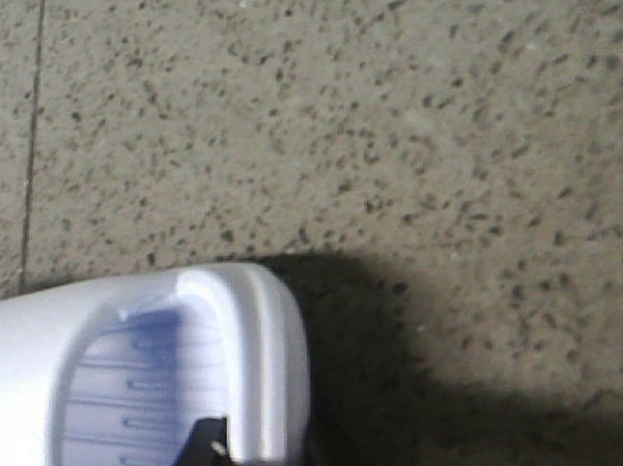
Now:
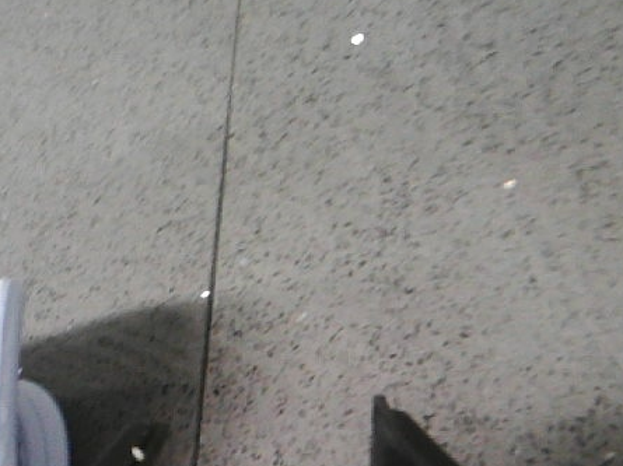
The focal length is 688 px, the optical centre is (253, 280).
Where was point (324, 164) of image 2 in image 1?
[147, 188]
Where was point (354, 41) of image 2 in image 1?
out of view
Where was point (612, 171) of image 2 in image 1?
[571, 302]
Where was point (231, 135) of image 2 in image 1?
[40, 111]
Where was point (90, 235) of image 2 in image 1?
out of view
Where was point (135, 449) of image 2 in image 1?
on the gripper
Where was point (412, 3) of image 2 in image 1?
out of view
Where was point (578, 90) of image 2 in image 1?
[534, 108]
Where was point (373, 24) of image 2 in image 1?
out of view
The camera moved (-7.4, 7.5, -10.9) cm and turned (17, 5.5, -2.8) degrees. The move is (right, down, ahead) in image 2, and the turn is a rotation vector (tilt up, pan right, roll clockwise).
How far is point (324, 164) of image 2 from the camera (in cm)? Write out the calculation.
In image 1: (147, 188)
Lens distortion: small
Without the rotation = (147, 188) rotated by (-17, -5.5, 2.8) degrees = (77, 387)
Parallax in x = 77 - 324 = -247 px
Pixels from centre = 77 - 253 = -176 px
Depth = (focal length · move right - pixels from centre · move ahead) / parallax = (688 · (-7.4) - (-176) · (-10.9)) / (-247) = (-5091.2 - 1918.4) / (-247) = -7009.6 / (-247) = 28.4 cm
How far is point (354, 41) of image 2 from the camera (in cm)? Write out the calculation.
In image 1: out of view, so can't triangulate
Depth ≈ 30.4 cm
